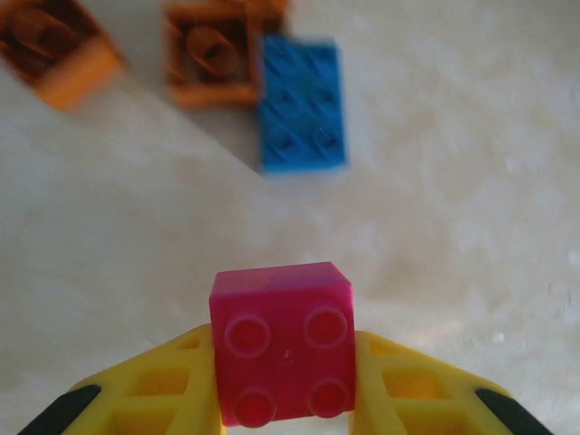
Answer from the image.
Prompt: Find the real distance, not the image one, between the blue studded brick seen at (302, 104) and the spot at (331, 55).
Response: 22mm.

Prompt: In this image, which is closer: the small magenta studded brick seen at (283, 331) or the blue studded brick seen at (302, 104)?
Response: The small magenta studded brick.

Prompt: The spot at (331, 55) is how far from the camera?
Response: 133mm.

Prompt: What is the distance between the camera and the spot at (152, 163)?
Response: 142mm.

